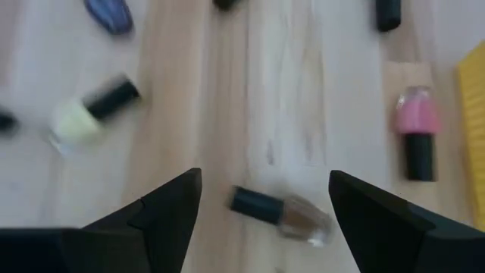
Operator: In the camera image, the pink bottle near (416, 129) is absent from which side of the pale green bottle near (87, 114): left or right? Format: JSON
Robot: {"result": "left"}
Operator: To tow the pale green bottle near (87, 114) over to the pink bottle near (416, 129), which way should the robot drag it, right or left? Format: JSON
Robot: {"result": "right"}
